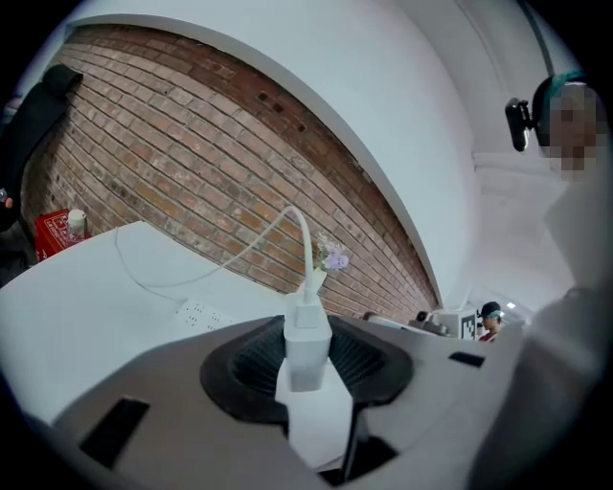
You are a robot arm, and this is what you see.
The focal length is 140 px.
How far is the charger at x=306, y=346 from where the picture was taken?
A) 16.3 centimeters
B) 8.6 centimeters
C) 2.4 centimeters
D) 4.6 centimeters
Answer:
B
Can you estimate how far the point at x=198, y=281 is from the power strip at x=201, y=314?
A) 24.1 centimeters
B) 6.7 centimeters
C) 12.7 centimeters
Answer:
C
Range to the power strip at x=201, y=314?
A) 28.5 centimeters
B) 87.2 centimeters
C) 41.3 centimeters
D) 60.0 centimeters
Answer:
A
